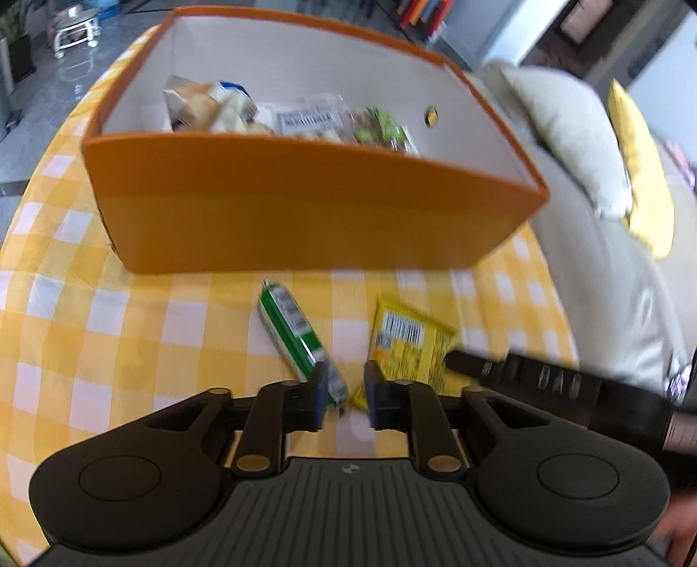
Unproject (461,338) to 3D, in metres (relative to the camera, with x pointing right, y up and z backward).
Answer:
(0.091, -0.038, -0.255)

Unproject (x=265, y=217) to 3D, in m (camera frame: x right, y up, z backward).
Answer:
(-0.045, 0.040, -0.166)

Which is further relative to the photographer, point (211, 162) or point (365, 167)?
point (365, 167)

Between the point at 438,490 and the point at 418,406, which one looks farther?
the point at 418,406

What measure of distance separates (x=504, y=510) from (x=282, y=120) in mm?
277

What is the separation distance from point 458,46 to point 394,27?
556mm

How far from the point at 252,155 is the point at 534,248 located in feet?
1.194

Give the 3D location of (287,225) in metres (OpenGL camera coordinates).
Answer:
(-0.035, 0.037, -0.177)

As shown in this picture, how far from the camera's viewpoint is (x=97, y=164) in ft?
0.332

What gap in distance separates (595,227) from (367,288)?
538 mm

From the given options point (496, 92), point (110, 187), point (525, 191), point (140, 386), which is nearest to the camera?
point (110, 187)

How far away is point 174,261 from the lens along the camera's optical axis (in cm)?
18.3

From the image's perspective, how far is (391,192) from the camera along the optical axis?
6.64 inches

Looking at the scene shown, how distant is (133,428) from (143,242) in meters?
0.131

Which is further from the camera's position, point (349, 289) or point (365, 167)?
point (349, 289)

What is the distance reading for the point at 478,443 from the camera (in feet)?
0.251

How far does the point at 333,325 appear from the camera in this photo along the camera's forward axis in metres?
0.223

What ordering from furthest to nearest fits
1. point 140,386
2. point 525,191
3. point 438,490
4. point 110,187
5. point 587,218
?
point 587,218, point 525,191, point 140,386, point 110,187, point 438,490

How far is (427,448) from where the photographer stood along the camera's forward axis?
0.066m

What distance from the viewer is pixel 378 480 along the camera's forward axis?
0.056 m

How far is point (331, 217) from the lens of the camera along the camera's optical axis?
0.179 m

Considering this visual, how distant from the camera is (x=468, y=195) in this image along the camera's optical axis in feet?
0.602

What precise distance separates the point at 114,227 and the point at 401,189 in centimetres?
15.8
